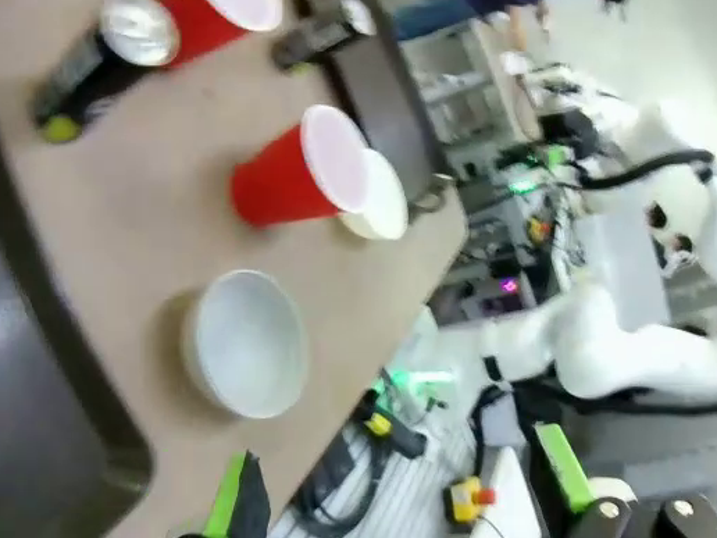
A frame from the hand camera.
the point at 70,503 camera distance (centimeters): 25
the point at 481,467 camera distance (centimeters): 109
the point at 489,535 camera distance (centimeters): 91
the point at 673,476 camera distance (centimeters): 241
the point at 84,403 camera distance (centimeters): 28
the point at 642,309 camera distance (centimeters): 177
